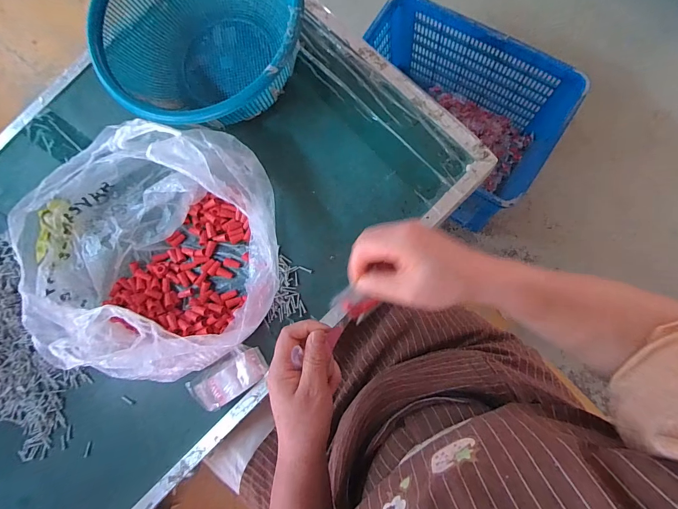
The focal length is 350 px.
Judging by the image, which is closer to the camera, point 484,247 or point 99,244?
point 99,244

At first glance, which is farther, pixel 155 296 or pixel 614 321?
pixel 155 296

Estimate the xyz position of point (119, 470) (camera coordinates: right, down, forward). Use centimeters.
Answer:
(-31.2, 30.8, 52.7)

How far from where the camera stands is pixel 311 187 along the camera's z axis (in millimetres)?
523

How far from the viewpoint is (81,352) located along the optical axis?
0.470m

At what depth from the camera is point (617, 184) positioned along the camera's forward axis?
1326mm

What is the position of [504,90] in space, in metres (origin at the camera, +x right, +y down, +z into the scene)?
(0.524, -0.517, 1.087)

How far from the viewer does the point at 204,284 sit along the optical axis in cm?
52.3

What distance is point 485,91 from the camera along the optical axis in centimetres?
115.0

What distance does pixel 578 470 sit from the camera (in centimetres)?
19.7

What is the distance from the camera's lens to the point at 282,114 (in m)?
0.538

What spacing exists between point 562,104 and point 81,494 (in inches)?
51.78

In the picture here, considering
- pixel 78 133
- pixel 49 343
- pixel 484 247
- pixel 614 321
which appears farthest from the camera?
pixel 484 247

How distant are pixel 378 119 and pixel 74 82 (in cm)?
51.1

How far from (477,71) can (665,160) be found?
2.679 ft

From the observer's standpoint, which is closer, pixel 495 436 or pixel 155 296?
pixel 495 436

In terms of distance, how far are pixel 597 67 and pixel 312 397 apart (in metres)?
1.623

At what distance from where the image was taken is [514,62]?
98.1cm

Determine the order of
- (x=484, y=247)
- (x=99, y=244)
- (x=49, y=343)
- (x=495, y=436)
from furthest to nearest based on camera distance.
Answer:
(x=484, y=247) → (x=99, y=244) → (x=49, y=343) → (x=495, y=436)

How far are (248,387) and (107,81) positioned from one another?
45.0cm

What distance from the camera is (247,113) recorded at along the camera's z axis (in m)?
0.511

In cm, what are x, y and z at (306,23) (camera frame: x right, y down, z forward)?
(-4.9, -36.2, 55.2)

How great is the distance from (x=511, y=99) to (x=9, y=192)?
4.131 feet
